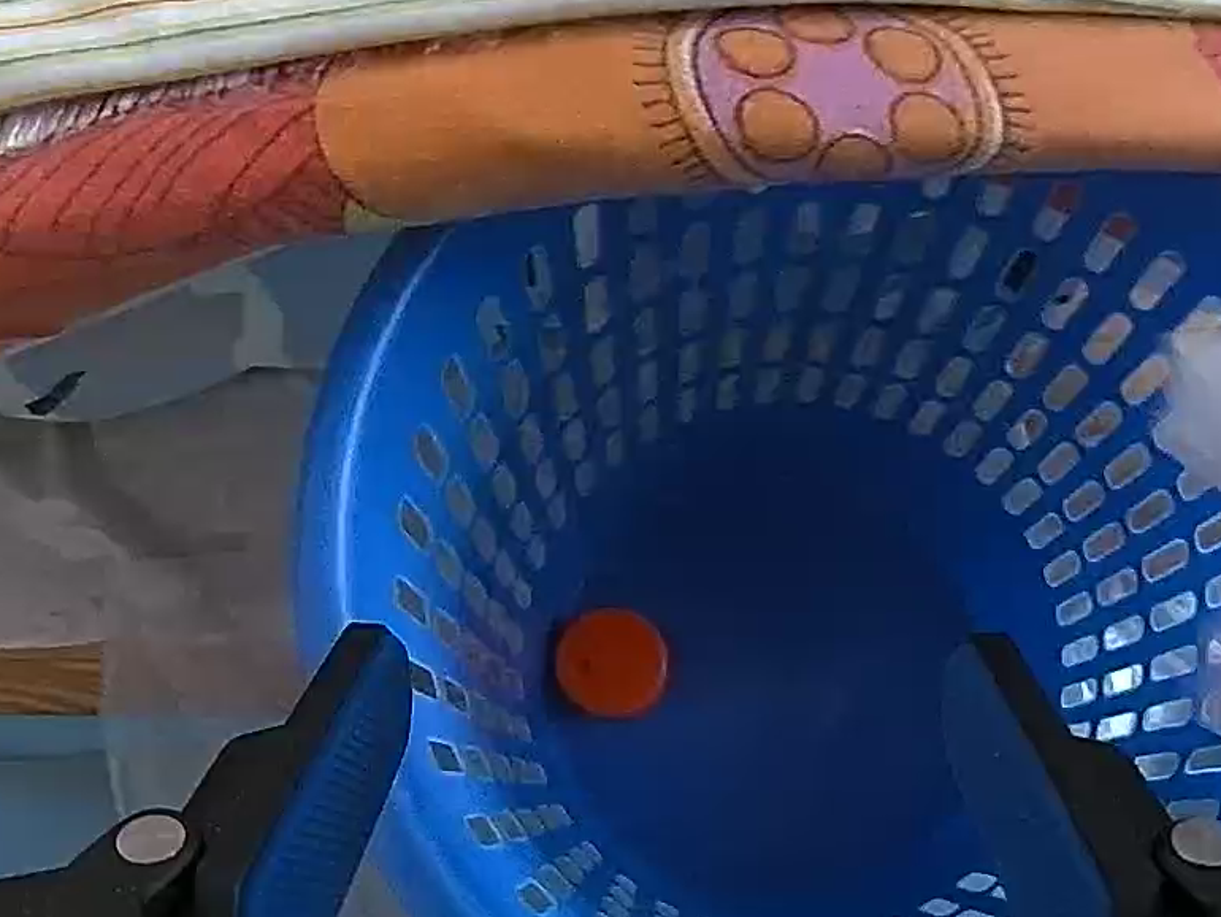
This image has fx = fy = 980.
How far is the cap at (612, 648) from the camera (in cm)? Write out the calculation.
Physical size ≈ 4.5 cm
Endpoints: (612, 608), (612, 719)
Size in the image = 719 − 608 = 111 px
Depth = focal length × physical size ÷ size in the image = 980 × 4.5 ÷ 111 = 39.7 cm
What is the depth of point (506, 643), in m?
0.317
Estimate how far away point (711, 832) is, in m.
0.354
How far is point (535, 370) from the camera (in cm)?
27.0
